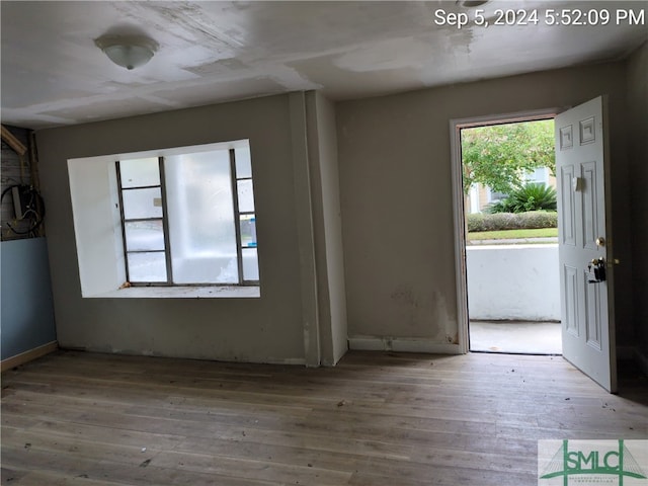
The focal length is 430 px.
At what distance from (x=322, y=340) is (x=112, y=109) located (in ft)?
9.36

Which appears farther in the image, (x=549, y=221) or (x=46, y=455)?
(x=549, y=221)

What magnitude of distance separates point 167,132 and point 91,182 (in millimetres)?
1303

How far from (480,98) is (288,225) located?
6.57ft

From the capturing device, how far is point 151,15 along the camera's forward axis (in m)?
2.18

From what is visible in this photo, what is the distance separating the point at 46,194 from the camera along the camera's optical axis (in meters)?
4.65

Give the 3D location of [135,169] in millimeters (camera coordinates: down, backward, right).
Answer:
(-849, -5008, -2185)

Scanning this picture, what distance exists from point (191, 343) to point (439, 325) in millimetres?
2414

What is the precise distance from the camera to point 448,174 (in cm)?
387

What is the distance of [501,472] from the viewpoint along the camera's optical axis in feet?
7.35

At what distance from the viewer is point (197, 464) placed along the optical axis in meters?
2.49

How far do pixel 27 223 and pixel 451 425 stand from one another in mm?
4547

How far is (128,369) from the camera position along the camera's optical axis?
4.12 metres

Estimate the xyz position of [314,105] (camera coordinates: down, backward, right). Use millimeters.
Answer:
(-1174, -3703, -82)

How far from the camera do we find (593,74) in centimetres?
344

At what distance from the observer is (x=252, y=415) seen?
3.04 meters

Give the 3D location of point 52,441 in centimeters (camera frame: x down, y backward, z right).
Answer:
(131, -285, -179)

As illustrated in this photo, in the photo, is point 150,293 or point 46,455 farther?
point 150,293

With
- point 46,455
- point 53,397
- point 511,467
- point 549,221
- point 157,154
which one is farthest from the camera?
point 549,221

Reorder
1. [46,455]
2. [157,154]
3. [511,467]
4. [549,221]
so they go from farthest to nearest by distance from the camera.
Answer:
[549,221] → [157,154] → [46,455] → [511,467]

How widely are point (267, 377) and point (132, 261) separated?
2441 mm

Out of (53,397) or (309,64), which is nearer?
(309,64)

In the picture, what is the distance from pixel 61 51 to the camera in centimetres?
257
